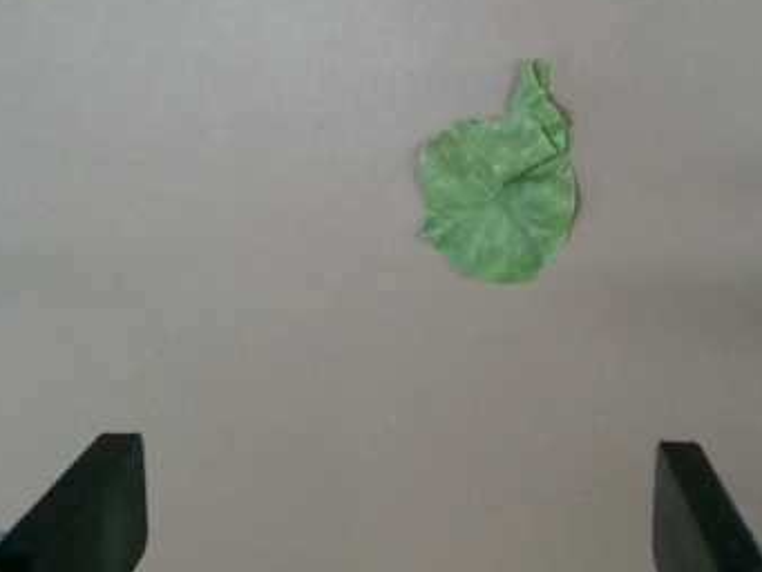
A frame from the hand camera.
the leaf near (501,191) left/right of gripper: right
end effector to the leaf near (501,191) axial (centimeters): 41.2
